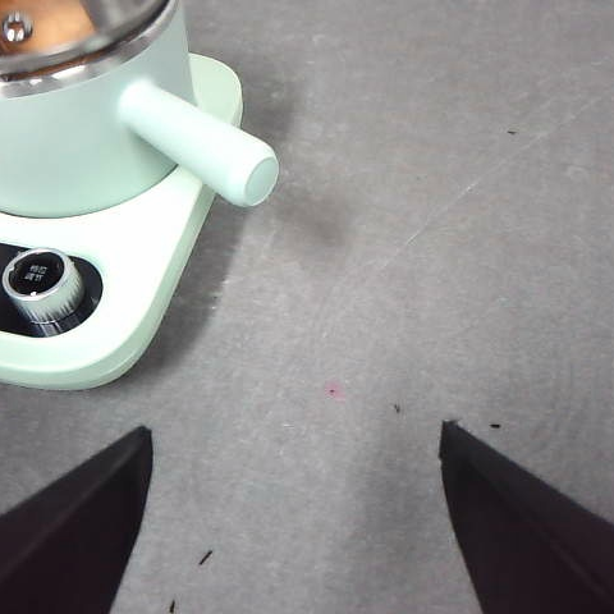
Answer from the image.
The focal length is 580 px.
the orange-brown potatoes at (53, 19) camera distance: 265 millimetres
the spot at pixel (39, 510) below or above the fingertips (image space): Below
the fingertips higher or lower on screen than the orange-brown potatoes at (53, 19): Lower
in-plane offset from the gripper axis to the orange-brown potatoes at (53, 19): Left: 111 millimetres and up: 98 millimetres
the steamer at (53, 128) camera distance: 279 millimetres
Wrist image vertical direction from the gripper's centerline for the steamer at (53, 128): Up
